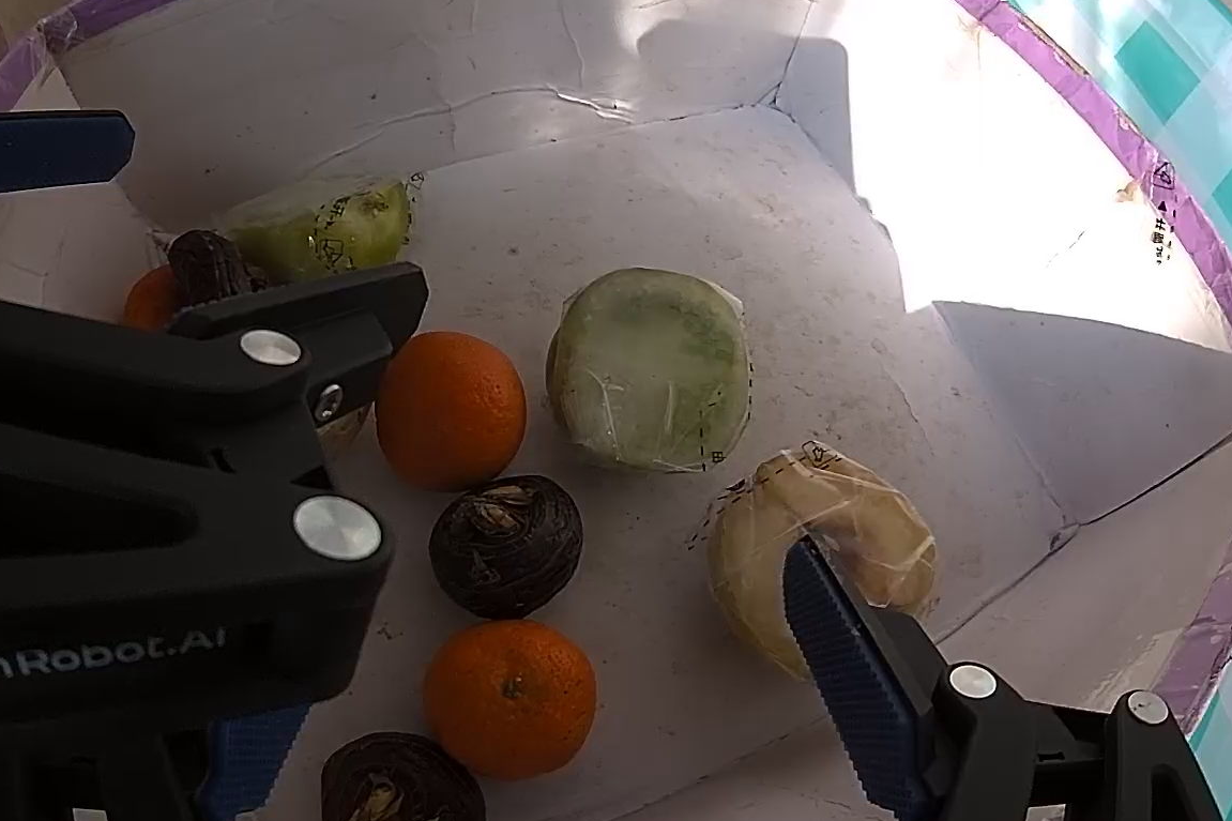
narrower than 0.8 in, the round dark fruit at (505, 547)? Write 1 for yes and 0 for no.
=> 0
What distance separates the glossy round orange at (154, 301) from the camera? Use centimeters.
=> 17.4 cm
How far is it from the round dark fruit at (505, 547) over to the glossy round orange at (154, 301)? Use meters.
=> 0.132 m
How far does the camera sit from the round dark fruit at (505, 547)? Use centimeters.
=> 15.8 cm
